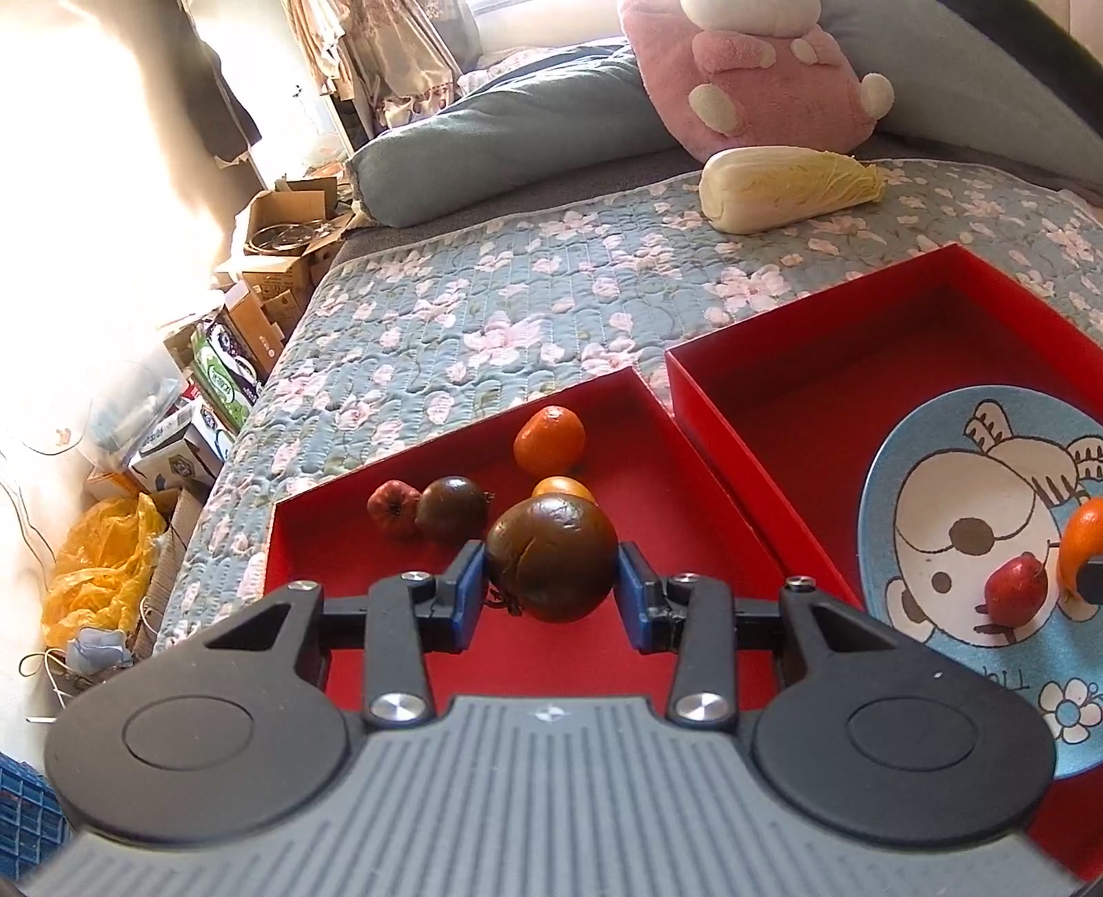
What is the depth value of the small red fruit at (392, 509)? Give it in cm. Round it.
26 cm.
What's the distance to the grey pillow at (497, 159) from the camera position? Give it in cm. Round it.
62 cm.
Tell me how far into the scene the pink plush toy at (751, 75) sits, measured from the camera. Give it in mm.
462 mm.
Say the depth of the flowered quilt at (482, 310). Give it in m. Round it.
0.45 m.
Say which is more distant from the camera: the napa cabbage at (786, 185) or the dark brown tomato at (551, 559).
The napa cabbage.
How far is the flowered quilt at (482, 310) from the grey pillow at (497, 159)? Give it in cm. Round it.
31 cm.
